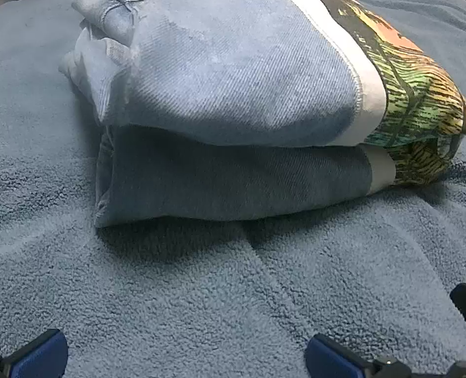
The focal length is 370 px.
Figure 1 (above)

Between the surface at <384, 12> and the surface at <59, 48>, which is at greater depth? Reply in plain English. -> The surface at <384, 12> is the more distant one.
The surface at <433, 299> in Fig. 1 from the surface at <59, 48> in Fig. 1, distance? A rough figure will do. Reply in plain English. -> That's roughly 378 millimeters.
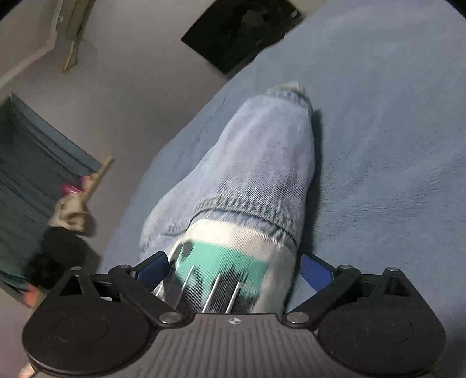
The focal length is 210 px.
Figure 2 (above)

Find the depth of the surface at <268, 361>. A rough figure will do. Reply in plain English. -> Estimated at 41 millimeters.
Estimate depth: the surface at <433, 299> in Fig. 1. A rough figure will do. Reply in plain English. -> It's 146 millimeters away.
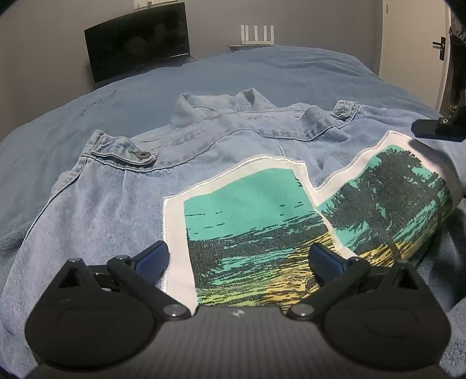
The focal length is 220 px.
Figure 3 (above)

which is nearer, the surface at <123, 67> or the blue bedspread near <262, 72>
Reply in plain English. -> The blue bedspread near <262, 72> is closer.
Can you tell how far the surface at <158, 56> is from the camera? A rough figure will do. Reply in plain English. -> 1362 millimeters.
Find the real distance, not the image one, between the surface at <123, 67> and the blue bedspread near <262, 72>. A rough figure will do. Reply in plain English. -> approx 1357 millimeters
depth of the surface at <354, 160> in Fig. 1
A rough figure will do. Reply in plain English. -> Maybe 184 millimeters.
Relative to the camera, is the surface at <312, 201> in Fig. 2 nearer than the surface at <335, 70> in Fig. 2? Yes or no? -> yes
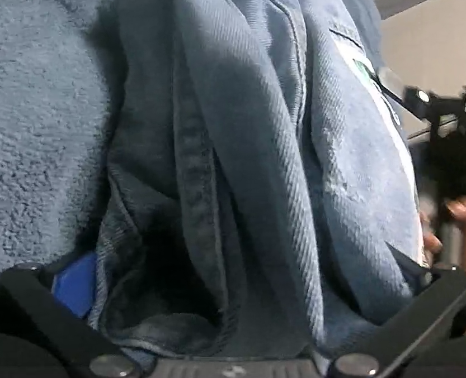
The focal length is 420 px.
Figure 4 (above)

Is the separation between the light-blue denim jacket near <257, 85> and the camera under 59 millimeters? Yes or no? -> no
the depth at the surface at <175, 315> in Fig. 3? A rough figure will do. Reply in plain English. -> Approximately 58 millimeters.
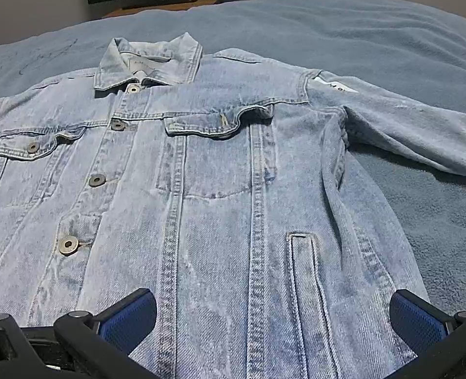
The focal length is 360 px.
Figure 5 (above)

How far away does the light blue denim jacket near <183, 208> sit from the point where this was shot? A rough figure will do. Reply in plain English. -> The light blue denim jacket near <183, 208> sits about 300 millimeters away.
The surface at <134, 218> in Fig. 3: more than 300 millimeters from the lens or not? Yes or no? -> no
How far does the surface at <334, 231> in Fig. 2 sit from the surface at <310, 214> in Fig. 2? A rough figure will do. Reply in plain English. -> 39 millimeters
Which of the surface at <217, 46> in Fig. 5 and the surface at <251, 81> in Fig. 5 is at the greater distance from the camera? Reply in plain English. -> The surface at <217, 46> in Fig. 5 is further.
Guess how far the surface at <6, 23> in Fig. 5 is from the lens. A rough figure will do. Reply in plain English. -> 1664 millimeters, roughly.
